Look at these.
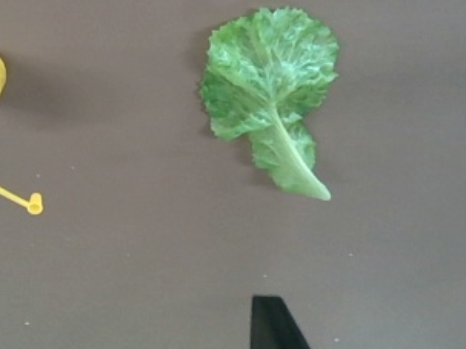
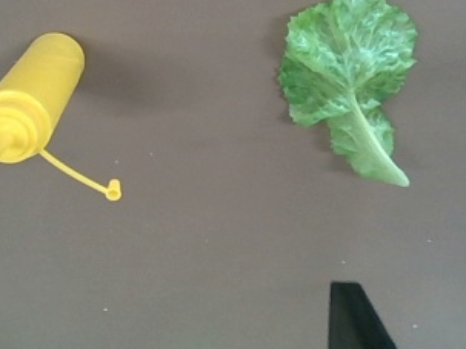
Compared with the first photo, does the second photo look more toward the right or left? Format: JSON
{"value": "left"}

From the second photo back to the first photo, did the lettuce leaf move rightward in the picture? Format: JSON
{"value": "no"}

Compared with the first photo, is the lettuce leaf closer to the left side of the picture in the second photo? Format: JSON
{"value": "no"}

